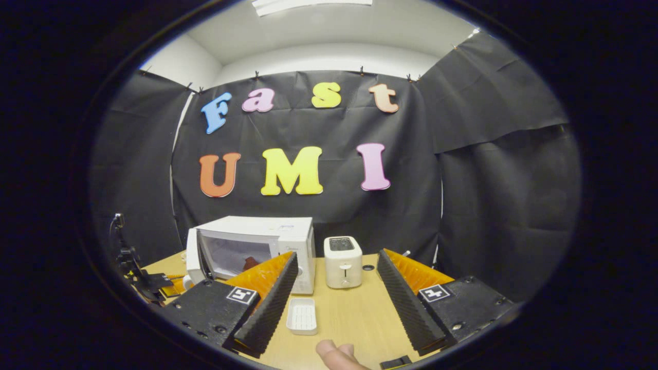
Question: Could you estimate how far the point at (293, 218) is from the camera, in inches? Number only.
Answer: 27

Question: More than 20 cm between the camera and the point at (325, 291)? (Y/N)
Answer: Y

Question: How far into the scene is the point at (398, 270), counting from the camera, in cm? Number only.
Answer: 10

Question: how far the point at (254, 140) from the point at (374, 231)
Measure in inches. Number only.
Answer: 37

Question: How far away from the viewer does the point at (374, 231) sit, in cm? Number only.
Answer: 89

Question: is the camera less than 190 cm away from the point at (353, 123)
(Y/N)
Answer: Y

